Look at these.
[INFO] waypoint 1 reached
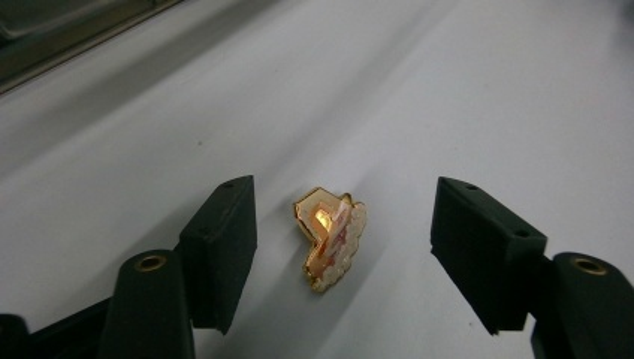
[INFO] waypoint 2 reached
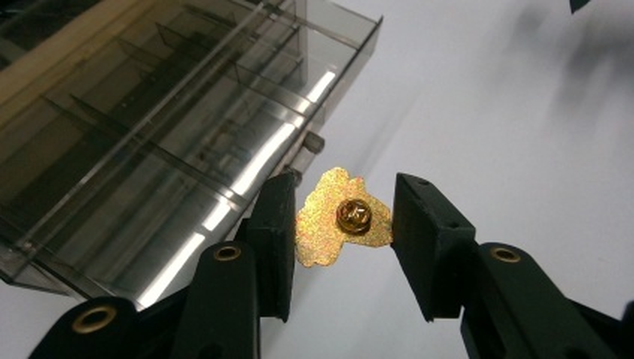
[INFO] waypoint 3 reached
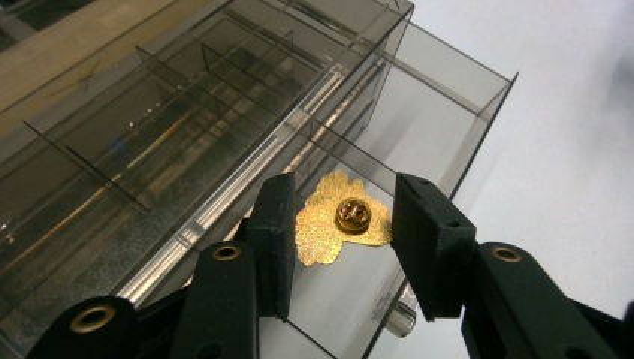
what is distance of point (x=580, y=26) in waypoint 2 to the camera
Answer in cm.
36.6

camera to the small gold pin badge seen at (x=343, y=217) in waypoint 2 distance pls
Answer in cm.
9.8

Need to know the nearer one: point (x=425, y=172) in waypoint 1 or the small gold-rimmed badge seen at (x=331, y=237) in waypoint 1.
small gold-rimmed badge seen at (x=331, y=237) in waypoint 1

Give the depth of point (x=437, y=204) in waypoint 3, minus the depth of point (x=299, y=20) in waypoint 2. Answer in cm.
-16.1

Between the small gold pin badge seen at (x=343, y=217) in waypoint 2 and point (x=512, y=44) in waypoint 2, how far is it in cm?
36.2

